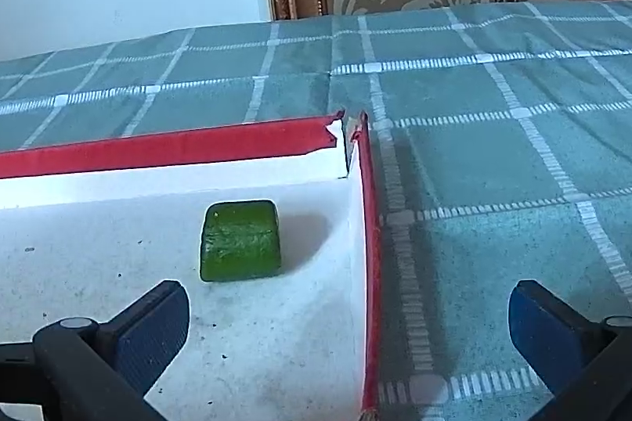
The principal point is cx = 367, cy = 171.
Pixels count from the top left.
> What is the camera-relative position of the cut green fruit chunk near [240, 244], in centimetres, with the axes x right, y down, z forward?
(-4.3, 3.6, 22.7)
